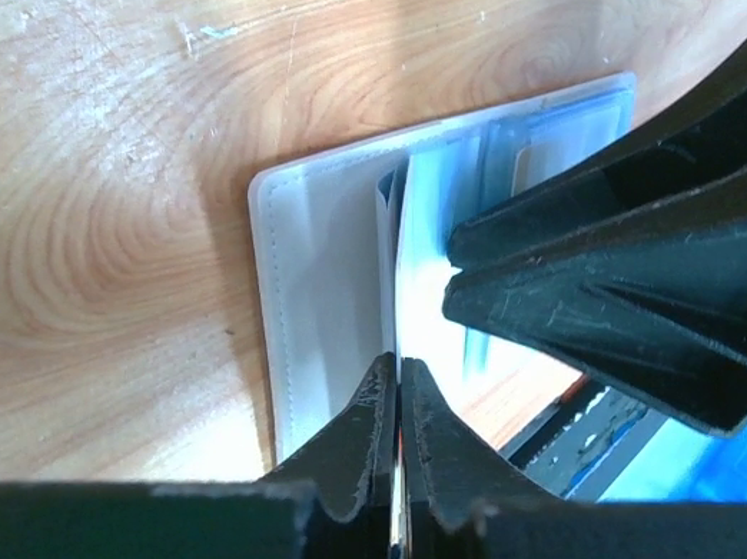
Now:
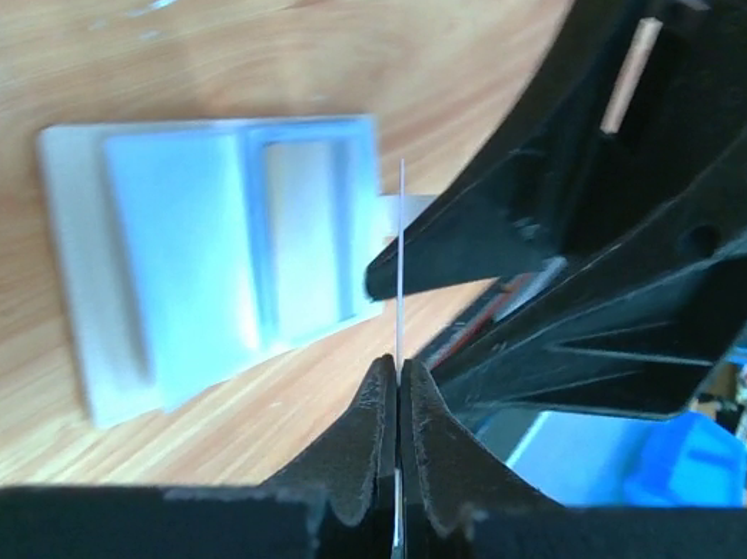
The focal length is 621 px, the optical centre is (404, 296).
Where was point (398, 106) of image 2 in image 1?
[660, 77]
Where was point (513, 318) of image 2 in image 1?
moved
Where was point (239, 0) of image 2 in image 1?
out of view
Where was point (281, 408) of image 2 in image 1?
hidden
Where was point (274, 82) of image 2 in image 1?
[555, 35]
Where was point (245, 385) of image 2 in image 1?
hidden
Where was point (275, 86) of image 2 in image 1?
[555, 41]
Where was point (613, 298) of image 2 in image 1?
moved
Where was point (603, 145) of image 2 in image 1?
moved
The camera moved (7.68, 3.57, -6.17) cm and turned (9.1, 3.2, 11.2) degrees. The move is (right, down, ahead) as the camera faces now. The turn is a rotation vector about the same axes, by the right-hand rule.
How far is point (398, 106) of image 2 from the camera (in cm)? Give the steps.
Match in image 1: (660, 77)
Lens distortion: small
With the camera's turn undone = (660, 77) rotated by (-9.1, -3.2, -11.2) degrees = (575, 147)
Parallax in x = 575 - 398 = 177 px
Pixels from centre = 575 - 404 = 171 px
Depth = (focal length · move right - pixels from centre · move ahead) / parallax = (621 · 7.68 - 171 · (-6.17)) / 177 = (4769.28 - (-1055.07)) / 177 = 5824.35 / 177 = 32.9 cm
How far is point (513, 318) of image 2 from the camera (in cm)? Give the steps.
Match in image 1: it moved, so can't triangulate
Estimated depth ≈ 16.1 cm
